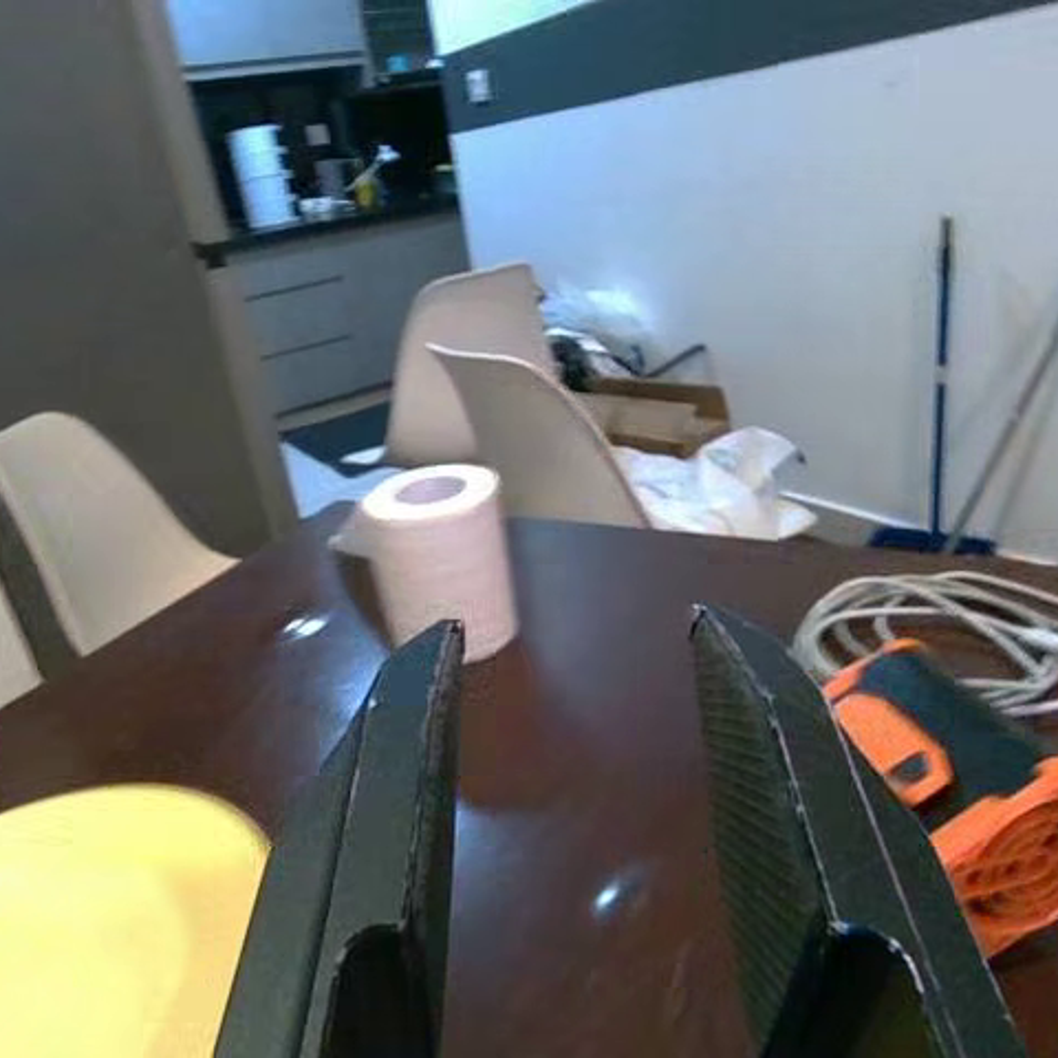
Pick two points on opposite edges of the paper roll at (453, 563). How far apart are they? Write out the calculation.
Real span ~ 7.7 cm
Edges: (374, 574), (505, 557)
Apparent span = sqrt((505 - 374)**2 + (574 - 557)**2) = 132 px
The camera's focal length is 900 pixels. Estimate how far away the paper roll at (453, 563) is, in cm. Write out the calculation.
Depth = focal length * real span / apparent span = 900 * 7.7 / 132 = 52.5 cm
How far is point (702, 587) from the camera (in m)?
0.563
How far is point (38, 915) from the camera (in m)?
0.384
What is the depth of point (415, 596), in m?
0.515
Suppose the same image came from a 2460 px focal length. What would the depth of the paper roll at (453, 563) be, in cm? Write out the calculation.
Depth = focal length * real span / apparent span = 2460 * 7.7 / 132 = 143.5 cm
